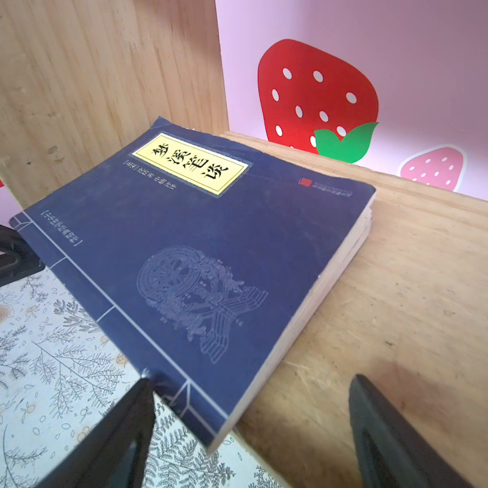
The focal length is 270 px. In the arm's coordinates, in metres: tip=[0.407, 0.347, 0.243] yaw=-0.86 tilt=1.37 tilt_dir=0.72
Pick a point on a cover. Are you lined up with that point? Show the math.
Cover: at (192, 238)
Going straight down, the gripper lands at: (248, 394)
Error right in the picture ≈ -0.028 m
Error up in the picture ≈ 0.069 m
Picture right, in the arm's axes = (cos(yaw), sin(yaw)) = (cos(-0.86), sin(-0.86)) = (0.652, -0.758)
Picture up, in the arm's axes = (-sin(yaw), cos(yaw)) = (0.758, 0.652)
Move = error right * picture right + error up * picture up = -0.028 * (0.652, -0.758) + 0.069 * (0.758, 0.652) = (0.034, 0.066) m
Target = tip + move = (0.407, 0.347) + (0.034, 0.066) = (0.441, 0.413) m
Length of the move = sqrt(0.034^2 + 0.066^2) = 0.074 m
Lined up (within 0.02 m)? 0.074 >= 0.02, so no
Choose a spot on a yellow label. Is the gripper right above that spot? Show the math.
Yellow label: at (205, 168)
Going straight down, the gripper lands at: (248, 394)
Error right in the picture ≈ -0.027 m
Error up in the picture ≈ 0.126 m
Picture right, in the arm's axes = (cos(yaw), sin(yaw)) = (cos(-0.86), sin(-0.86)) = (0.652, -0.758)
Picture up, in the arm's axes = (-sin(yaw), cos(yaw)) = (0.758, 0.652)
Move = error right * picture right + error up * picture up = -0.027 * (0.652, -0.758) + 0.126 * (0.758, 0.652) = (0.078, 0.103) m
Target = tip + move = (0.407, 0.347) + (0.078, 0.103) = (0.485, 0.450) m
Length of the move = sqrt(0.078^2 + 0.103^2) = 0.129 m
Lined up (within 0.02 m)? 0.129 >= 0.02, so no
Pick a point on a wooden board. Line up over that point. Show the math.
Wooden board: at (56, 78)
Going straight down, the gripper lands at: (248, 394)
Error right in the picture ≈ -0.116 m
Error up in the picture ≈ 0.154 m
Picture right, in the arm's axes = (cos(yaw), sin(yaw)) = (cos(-0.86), sin(-0.86)) = (0.652, -0.758)
Picture up, in the arm's axes = (-sin(yaw), cos(yaw)) = (0.758, 0.652)
Move = error right * picture right + error up * picture up = -0.116 * (0.652, -0.758) + 0.154 * (0.758, 0.652) = (0.041, 0.188) m
Target = tip + move = (0.407, 0.347) + (0.041, 0.188) = (0.448, 0.535) m
Length of the move = sqrt(0.041^2 + 0.188^2) = 0.192 m
Lined up already (within 0.02 m)? 0.192 >= 0.02, so no
